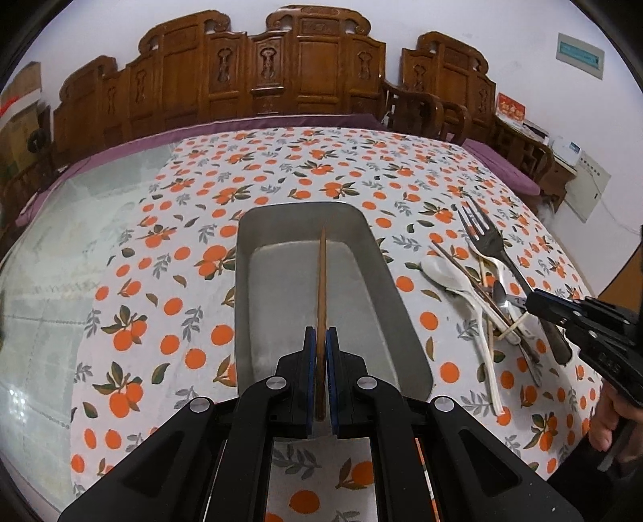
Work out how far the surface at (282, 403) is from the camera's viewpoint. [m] 0.070
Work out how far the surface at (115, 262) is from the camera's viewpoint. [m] 0.244
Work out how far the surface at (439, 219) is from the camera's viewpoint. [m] 0.343
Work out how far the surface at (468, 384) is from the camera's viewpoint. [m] 0.185
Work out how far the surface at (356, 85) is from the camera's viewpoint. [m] 0.982
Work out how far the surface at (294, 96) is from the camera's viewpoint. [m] 0.987
